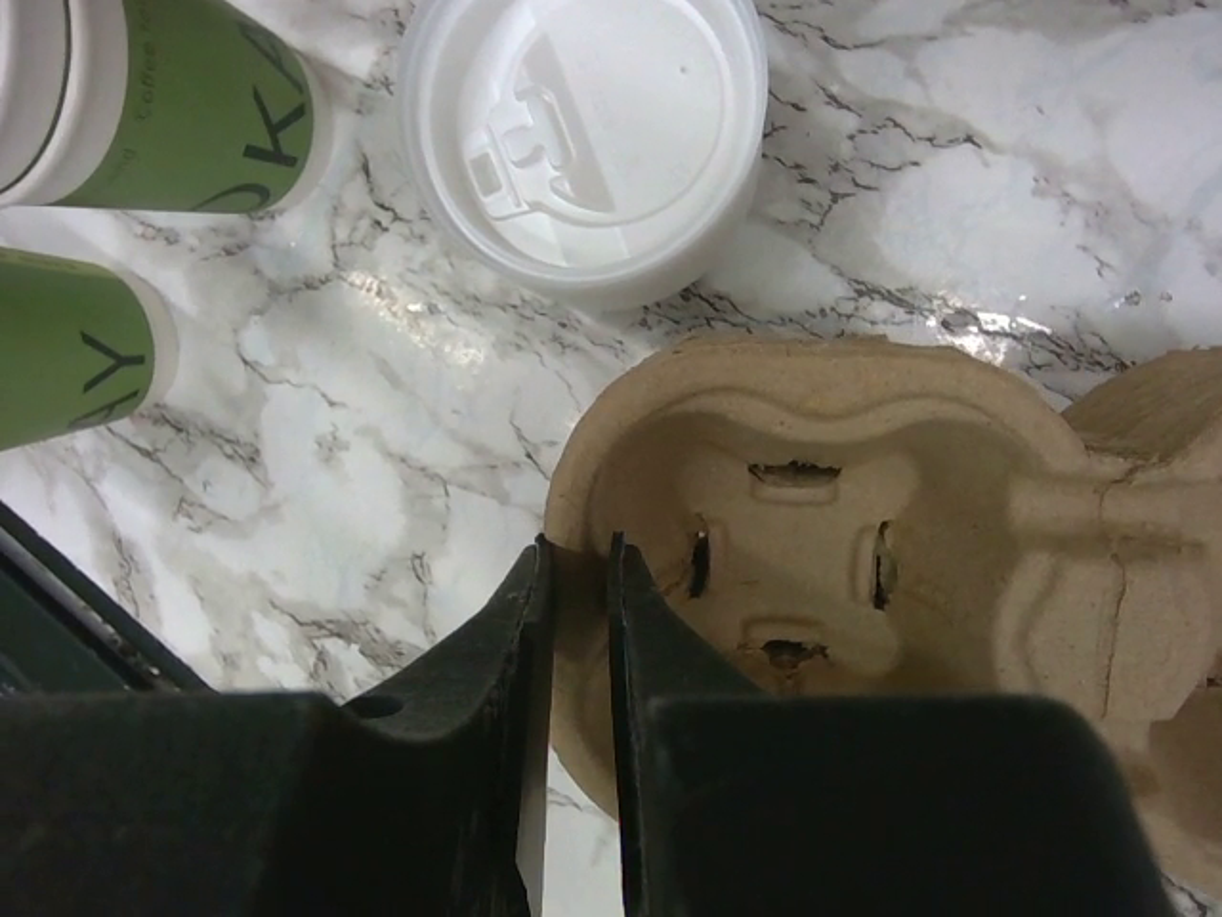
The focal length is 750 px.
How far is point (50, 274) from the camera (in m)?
0.27
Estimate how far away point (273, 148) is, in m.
0.25
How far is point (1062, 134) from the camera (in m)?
0.21
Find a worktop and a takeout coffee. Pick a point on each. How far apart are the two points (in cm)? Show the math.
Worktop: pixel (344, 440), depth ≈ 30.1 cm
Takeout coffee: pixel (67, 352), depth ≈ 26.6 cm
Gap in the image plane ≈ 9.3 cm
Depth gap = 30.1 - 26.6 = 3.5 cm
Distance = sqrt(gap in the image plane^2 + depth gap^2) = sqrt(9.3^2 + 3.5^2) = 9.9 cm
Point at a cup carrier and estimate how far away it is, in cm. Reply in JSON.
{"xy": [991, 499], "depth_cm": 14.8}
